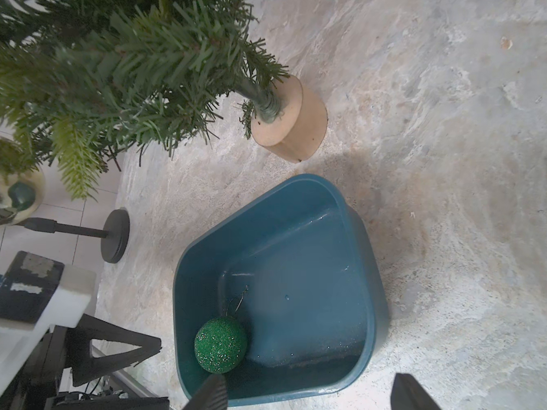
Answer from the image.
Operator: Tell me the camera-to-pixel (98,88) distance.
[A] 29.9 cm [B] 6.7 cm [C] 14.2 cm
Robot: C
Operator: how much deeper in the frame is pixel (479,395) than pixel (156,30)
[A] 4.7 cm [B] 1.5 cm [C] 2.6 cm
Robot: C
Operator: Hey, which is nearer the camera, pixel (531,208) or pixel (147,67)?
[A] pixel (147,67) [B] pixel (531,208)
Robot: A
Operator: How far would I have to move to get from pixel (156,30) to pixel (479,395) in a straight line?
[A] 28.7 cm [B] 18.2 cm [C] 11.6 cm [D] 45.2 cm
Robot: A
